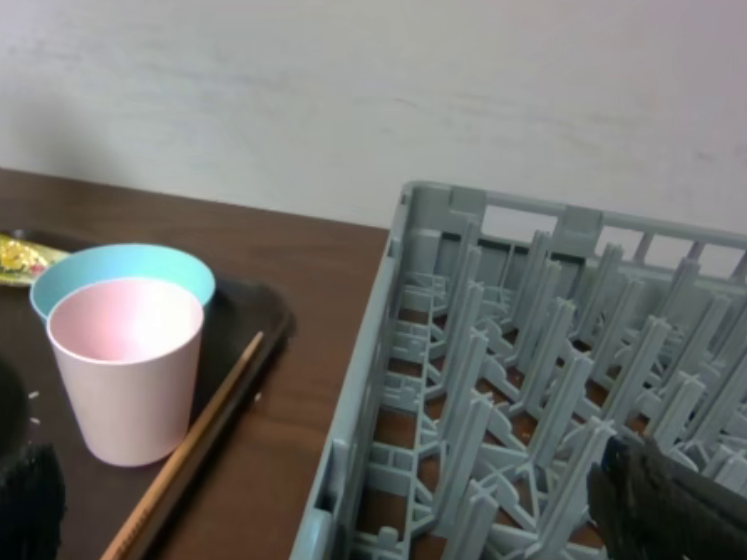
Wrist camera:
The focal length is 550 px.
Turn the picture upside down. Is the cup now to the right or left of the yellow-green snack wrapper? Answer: Left
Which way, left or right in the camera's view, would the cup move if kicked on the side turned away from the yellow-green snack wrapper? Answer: Left
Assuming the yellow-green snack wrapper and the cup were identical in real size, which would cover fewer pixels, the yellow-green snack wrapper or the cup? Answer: The yellow-green snack wrapper
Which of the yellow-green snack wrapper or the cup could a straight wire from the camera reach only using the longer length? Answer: The yellow-green snack wrapper
